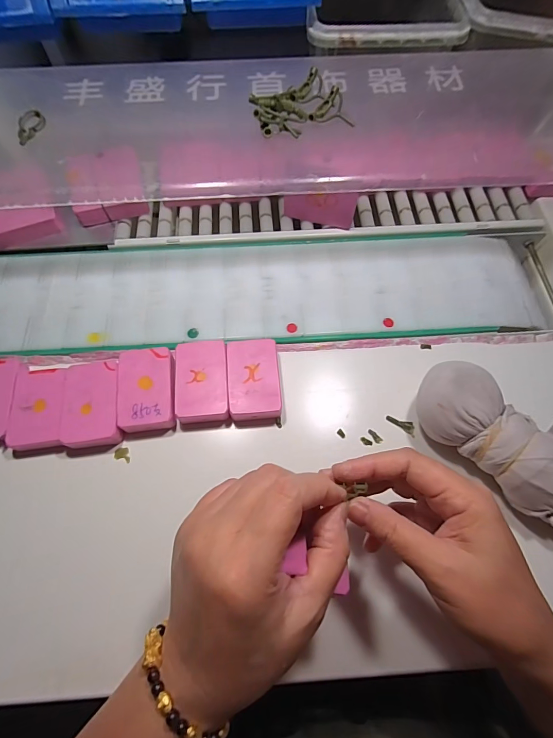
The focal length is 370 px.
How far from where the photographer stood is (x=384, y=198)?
439 millimetres

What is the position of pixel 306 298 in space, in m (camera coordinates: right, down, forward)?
(0.030, -0.071, 0.368)

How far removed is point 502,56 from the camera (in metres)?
0.378

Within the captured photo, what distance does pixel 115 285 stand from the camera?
0.375m

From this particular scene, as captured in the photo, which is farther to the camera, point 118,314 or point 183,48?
point 183,48

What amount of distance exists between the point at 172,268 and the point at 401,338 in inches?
9.63

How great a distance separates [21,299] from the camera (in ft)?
1.202

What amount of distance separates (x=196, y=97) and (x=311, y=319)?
0.777 ft

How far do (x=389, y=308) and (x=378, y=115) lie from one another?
0.173m

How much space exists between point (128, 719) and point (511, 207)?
1.876ft

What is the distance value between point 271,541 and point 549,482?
0.709ft

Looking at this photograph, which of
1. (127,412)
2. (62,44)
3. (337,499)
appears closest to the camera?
(337,499)

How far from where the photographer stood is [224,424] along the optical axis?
0.325 metres

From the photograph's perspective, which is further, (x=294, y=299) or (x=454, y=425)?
(x=294, y=299)

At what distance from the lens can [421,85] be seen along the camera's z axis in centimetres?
35.3

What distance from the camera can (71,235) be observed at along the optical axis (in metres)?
0.417

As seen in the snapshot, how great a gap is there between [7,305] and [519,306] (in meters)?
0.514

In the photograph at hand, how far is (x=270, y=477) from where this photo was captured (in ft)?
0.622

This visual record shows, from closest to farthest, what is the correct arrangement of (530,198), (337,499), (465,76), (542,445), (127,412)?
1. (337,499)
2. (542,445)
3. (127,412)
4. (465,76)
5. (530,198)

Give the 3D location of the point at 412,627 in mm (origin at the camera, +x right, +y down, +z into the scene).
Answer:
(98, 187, 265)

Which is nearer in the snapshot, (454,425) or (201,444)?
(454,425)

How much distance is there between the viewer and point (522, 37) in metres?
0.367

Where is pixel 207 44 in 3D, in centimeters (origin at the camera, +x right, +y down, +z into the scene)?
(-10.6, -50.0, 56.5)
